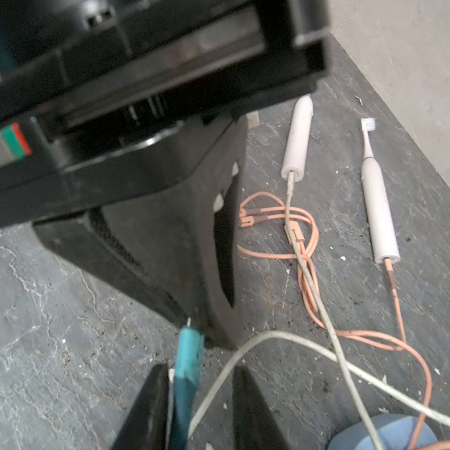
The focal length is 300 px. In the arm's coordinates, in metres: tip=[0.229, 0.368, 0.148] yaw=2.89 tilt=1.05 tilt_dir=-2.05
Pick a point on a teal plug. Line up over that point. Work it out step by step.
Teal plug: pixel (187, 357)
Going straight down, the gripper lands at: (132, 391)
Offset right in the image ≈ -0.009 m, after correcting for the viewing angle (in raw pixels, the point is right of the landing spot)
Offset up in the image ≈ 0.005 m
Image right, in the arm's axes = (cos(yaw), sin(yaw)) = (cos(2.89), sin(2.89)) = (-0.969, 0.249)
Image up, in the arm's axes = (-sin(yaw), cos(yaw)) = (-0.249, -0.969)
Move = offset right × image right + offset up × image up = -0.009 × (-0.969, 0.249) + 0.005 × (-0.249, -0.969) = (0.007, -0.007) m
New position = tip + move = (0.229, 0.368) + (0.007, -0.007) = (0.236, 0.361) m
Distance to move = √(0.007² + (-0.007)²) = 0.010 m
Lined up before moving (within 0.02 m)? 0.010 < 0.02, so yes
